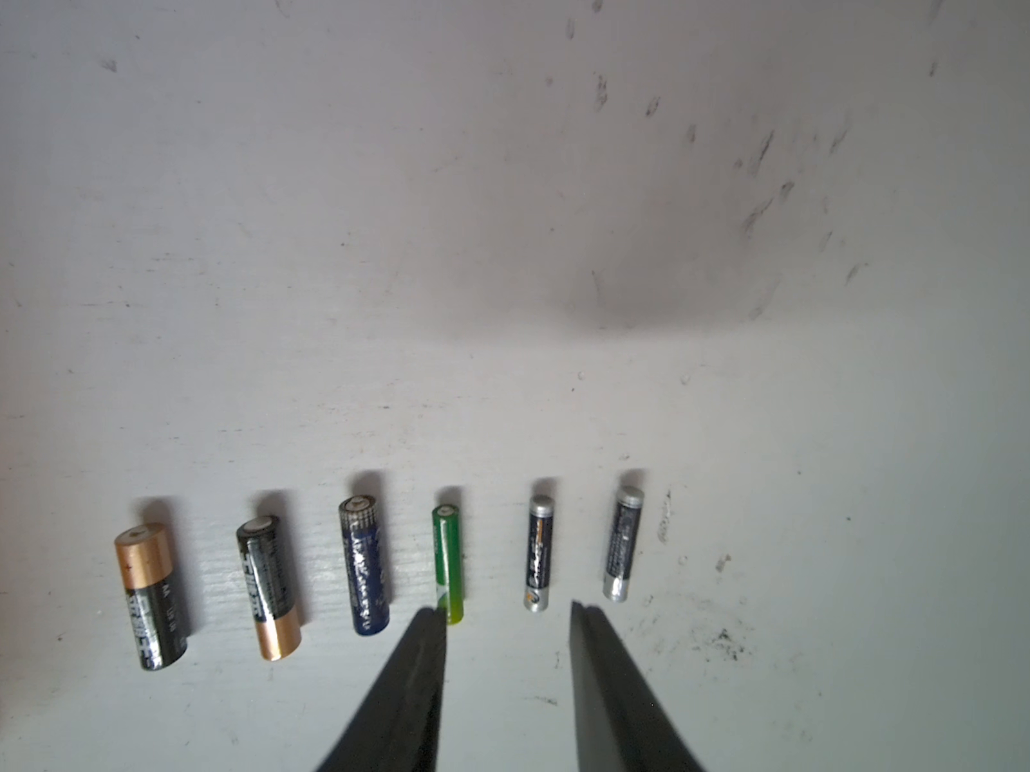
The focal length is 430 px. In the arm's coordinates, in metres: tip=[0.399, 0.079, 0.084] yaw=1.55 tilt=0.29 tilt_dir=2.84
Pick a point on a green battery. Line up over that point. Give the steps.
Green battery: at (445, 516)
Spot straight below the gripper: (489, 488)
Error right in the picture ≈ -0.016 m
Error up in the picture ≈ -0.006 m
Picture right, in the arm's axes = (cos(yaw), sin(yaw)) = (cos(1.55), sin(1.55)) = (0.021, 1.000)
Picture up, in the arm's axes = (-sin(yaw), cos(yaw)) = (-1.000, 0.021)
Move = error right * picture right + error up * picture up = -0.016 * (0.021, 1.000) + (-0.006) * (-1.000, 0.021) = (0.006, -0.016) m
Target = tip + move = (0.399, 0.079) + (0.006, -0.016) = (0.405, 0.063) m
Distance to move = sqrt(0.006^2 + (-0.016)^2) = 0.017 m
Lined up already (within 0.02 m)? 0.017 < 0.02, so yes
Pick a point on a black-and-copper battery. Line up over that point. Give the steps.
Black-and-copper battery: at (145, 551)
Spot straight below the gripper: (489, 488)
Error right in the picture ≈ -0.119 m
Error up in the picture ≈ -0.014 m
Picture right, in the arm's axes = (cos(yaw), sin(yaw)) = (cos(1.55), sin(1.55)) = (0.021, 1.000)
Picture up, in the arm's axes = (-sin(yaw), cos(yaw)) = (-1.000, 0.021)
Move = error right * picture right + error up * picture up = -0.119 * (0.021, 1.000) + (-0.014) * (-1.000, 0.021) = (0.012, -0.119) m
Target = tip + move = (0.399, 0.079) + (0.012, -0.119) = (0.411, -0.040) m
Distance to move = sqrt(0.012^2 + (-0.119)^2) = 0.120 m
Lined up already (within 0.02 m)? 0.120 >= 0.02, so no
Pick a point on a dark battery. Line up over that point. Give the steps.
Dark battery: at (359, 526)
Spot straight below the gripper: (489, 488)
Error right in the picture ≈ -0.046 m
Error up in the picture ≈ -0.007 m
Picture right, in the arm's axes = (cos(yaw), sin(yaw)) = (cos(1.55), sin(1.55)) = (0.021, 1.000)
Picture up, in the arm's axes = (-sin(yaw), cos(yaw)) = (-1.000, 0.021)
Move = error right * picture right + error up * picture up = -0.046 * (0.021, 1.000) + (-0.007) * (-1.000, 0.021) = (0.006, -0.046) m
Target = tip + move = (0.399, 0.079) + (0.006, -0.046) = (0.405, 0.033) m
Distance to move = sqrt(0.006^2 + (-0.046)^2) = 0.046 m
Lined up already (within 0.02 m)? 0.046 >= 0.02, so no
